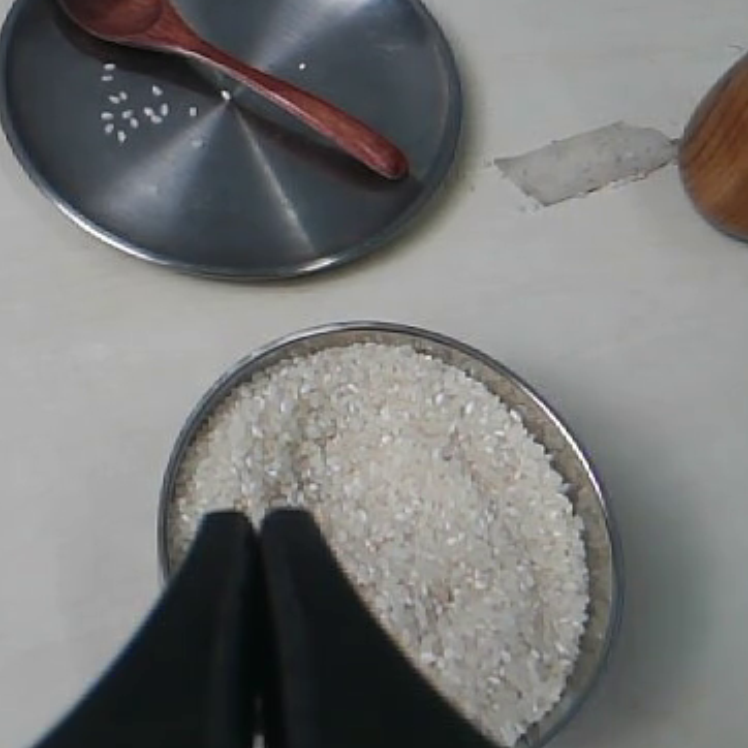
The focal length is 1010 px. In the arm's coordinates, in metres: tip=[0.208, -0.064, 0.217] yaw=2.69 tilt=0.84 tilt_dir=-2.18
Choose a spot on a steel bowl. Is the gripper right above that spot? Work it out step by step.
Steel bowl: pixel (503, 383)
Where the gripper would land: (128, 743)
Gap right in the picture ~ 0.112 m
Gap up in the picture ~ 0.106 m
Picture right, in the arm's axes = (cos(yaw), sin(yaw)) = (cos(2.69), sin(2.69)) = (-0.900, 0.436)
Picture up, in the arm's axes = (-sin(yaw), cos(yaw)) = (-0.436, -0.900)
Move = gap right * picture right + gap up * picture up = 0.112 * (-0.900, 0.436) + 0.106 * (-0.436, -0.900) = (-0.147, -0.047) m
Goal = tip + move = (0.208, -0.064) + (-0.147, -0.047) = (0.061, -0.111) m
Distance to move = sqrt((-0.147)**2 + (-0.047)**2) = 0.154 m
Lined up (within 0.02 m)? 0.154 >= 0.02, so no
